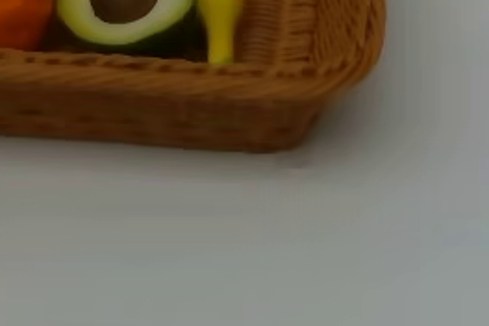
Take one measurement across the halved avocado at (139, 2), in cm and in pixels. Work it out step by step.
Physical size ≈ 7.2 cm
Opposite edges: (58, 2), (195, 2)
Size in pixels = 195 - 58 = 137 px
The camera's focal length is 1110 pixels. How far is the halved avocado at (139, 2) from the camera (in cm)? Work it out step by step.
Depth = focal length × physical size / size in pixels = 1110 × 7.2 / 137 = 58.3 cm
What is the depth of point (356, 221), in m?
0.531
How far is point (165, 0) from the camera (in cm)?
55.9
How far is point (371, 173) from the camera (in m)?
0.555
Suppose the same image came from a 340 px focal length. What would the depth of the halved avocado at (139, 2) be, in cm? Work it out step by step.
Depth = focal length × physical size / size in pixels = 340 × 7.2 / 137 = 17.9 cm
